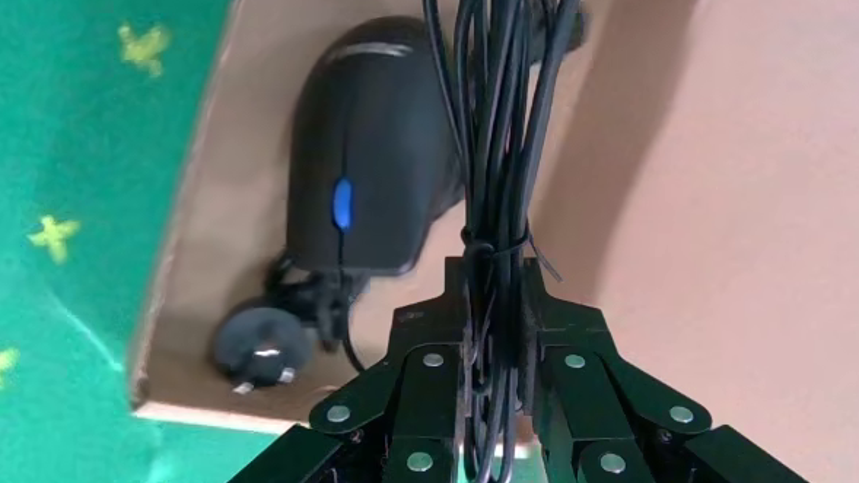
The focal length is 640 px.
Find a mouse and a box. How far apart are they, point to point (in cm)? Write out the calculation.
Mouse: at (372, 145), depth ≈ 25.7 cm
Box: at (805, 219), depth ≈ 26.3 cm
Gap across the image ≈ 18.1 cm
Depth gap = 26.3 - 25.7 = 0.6 cm
Distance = √(gap across the image² + depth gap²) = √(18.1² + 0.6²) = 18.1 cm
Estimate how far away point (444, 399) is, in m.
0.10
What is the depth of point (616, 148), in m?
0.30
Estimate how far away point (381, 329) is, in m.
0.32
